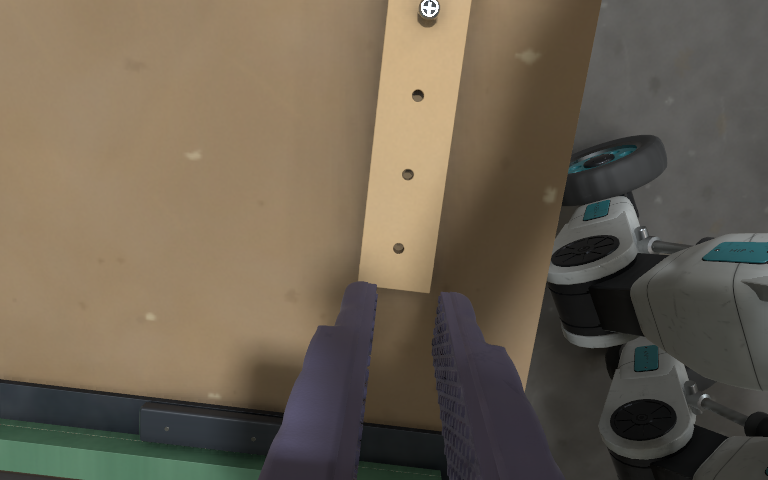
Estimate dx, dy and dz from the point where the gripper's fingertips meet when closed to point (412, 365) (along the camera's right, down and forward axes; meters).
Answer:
(0.008, 0.040, 0.096)

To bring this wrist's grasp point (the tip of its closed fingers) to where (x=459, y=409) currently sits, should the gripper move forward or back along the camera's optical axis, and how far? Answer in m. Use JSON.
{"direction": "back", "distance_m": 0.076}

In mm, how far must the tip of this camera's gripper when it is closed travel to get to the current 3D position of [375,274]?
65

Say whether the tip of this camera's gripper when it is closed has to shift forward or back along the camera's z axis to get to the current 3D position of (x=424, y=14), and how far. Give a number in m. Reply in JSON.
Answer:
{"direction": "forward", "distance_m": 0.025}

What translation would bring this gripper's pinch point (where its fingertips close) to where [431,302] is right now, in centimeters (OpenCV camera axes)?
(1.8, 0.4, 8.7)

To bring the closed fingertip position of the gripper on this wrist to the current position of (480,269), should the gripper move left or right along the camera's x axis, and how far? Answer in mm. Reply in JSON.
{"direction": "right", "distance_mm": 43}

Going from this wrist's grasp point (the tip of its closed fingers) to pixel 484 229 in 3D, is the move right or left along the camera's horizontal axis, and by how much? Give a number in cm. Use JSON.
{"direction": "right", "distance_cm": 4.4}

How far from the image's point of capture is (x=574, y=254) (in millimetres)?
695

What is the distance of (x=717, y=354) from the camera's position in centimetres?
52.0

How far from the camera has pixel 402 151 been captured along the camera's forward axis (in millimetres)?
254

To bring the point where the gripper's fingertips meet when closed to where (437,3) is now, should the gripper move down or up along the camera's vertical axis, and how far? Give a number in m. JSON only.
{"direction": "up", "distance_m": 0.128}

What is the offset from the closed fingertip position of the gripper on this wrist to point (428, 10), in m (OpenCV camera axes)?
(0.011, -0.127, 0.028)

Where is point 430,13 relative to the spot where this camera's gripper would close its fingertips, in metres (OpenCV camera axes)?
(0.012, -0.124, 0.025)

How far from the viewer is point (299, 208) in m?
0.283

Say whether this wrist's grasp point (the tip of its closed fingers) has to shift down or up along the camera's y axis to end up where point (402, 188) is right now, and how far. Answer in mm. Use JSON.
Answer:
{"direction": "up", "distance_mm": 53}

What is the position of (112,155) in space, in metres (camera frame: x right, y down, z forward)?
(-0.138, -0.043, 0.279)

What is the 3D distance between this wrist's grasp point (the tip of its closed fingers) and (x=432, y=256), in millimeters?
65
